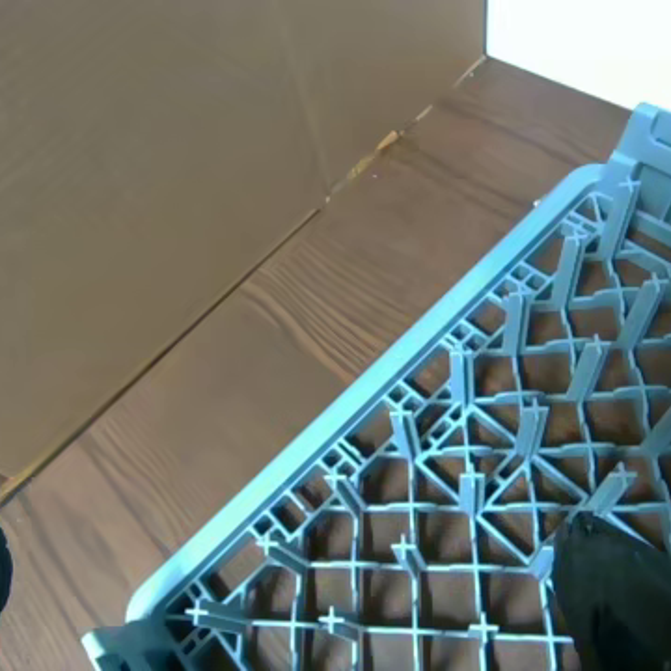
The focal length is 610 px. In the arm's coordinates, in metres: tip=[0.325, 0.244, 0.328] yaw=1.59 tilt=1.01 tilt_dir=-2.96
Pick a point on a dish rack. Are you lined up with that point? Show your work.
Dish rack: pixel (625, 381)
Spot straight below the gripper: (406, 657)
Gap right in the picture ≈ 0.165 m
Gap up in the picture ≈ 0.165 m
Picture right, in the arm's axes = (cos(yaw), sin(yaw)) = (cos(1.59), sin(1.59)) = (-0.019, 1.000)
Picture up, in the arm's axes = (-sin(yaw), cos(yaw)) = (-1.000, -0.019)
Move = gap right · picture right + gap up · picture up = 0.165 · (-0.019, 1.000) + 0.165 · (-1.000, -0.019) = (-0.168, 0.162) m
Goal = tip + move = (0.325, 0.244) + (-0.168, 0.162) = (0.157, 0.406) m
Distance to move = √((-0.168)² + 0.162²) = 0.233 m
Lined up (within 0.02 m)? 0.233 ≥ 0.02, so no
